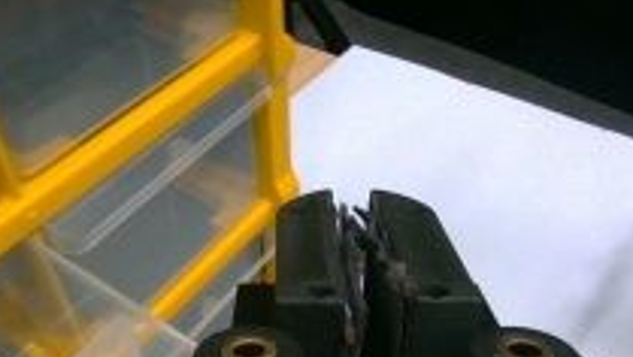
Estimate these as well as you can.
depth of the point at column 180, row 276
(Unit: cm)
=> 30.1
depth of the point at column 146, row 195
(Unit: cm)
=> 24.1
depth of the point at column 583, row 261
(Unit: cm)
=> 46.6
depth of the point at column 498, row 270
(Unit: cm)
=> 46.0
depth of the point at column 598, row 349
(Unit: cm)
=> 41.3
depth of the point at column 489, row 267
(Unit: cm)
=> 46.1
